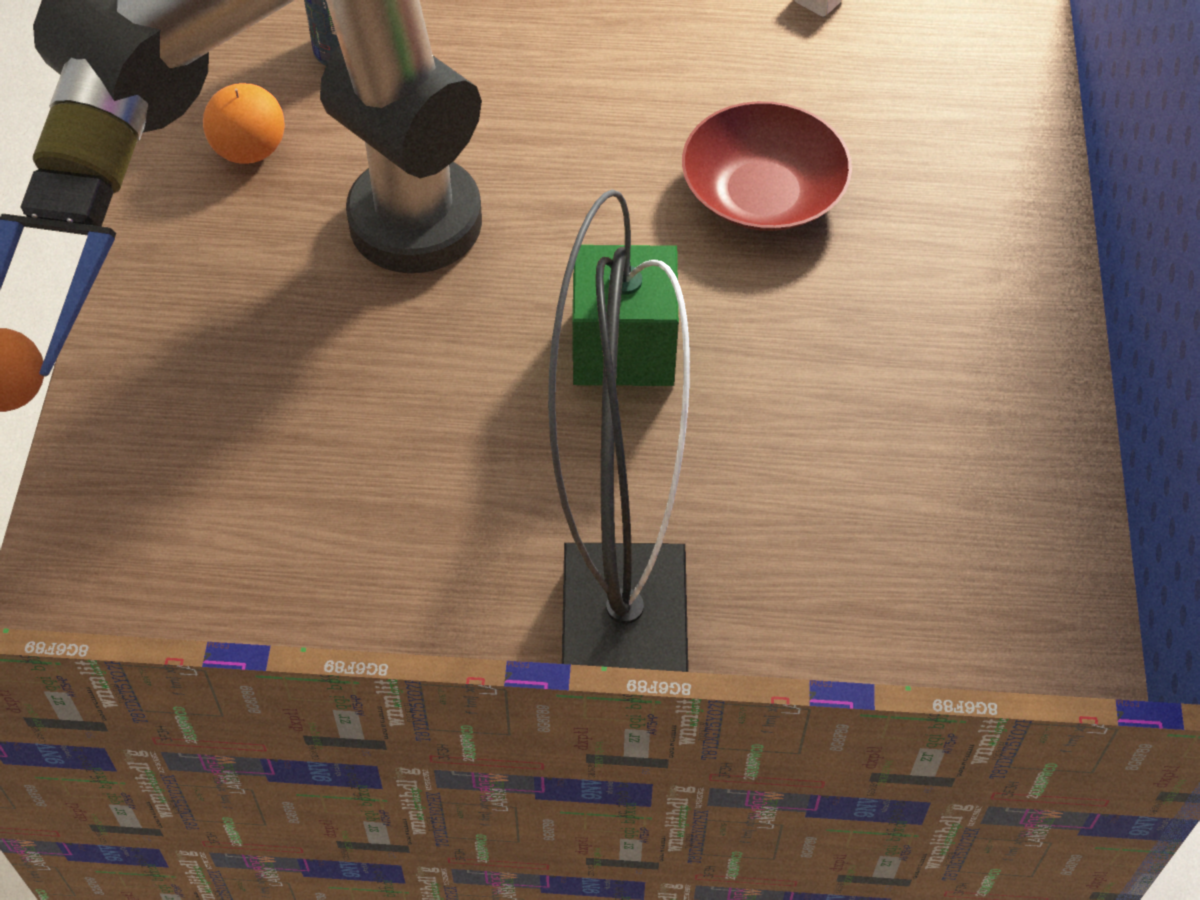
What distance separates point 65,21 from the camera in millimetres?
1442

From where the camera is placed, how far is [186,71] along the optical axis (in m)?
1.474

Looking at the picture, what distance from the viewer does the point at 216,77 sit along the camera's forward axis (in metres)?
1.833

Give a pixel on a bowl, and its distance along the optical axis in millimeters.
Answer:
(766, 165), 1765 millimeters

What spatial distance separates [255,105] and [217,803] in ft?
2.192

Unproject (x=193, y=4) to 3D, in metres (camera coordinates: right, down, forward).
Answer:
(-0.320, -0.350, 1.408)

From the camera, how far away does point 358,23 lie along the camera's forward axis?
1.445 meters

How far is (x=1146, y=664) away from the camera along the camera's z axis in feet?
4.796

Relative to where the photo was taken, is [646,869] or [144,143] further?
[144,143]

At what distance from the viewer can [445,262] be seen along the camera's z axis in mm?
1687

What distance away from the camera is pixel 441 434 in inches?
62.61

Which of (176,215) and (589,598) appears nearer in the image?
(589,598)

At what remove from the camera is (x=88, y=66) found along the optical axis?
56.42 inches

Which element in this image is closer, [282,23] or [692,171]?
[692,171]

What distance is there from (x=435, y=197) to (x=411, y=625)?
0.414 metres

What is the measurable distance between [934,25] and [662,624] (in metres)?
0.797

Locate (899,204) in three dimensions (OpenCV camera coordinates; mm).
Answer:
(292, -239, 1743)

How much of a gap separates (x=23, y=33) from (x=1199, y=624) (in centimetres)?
249.7
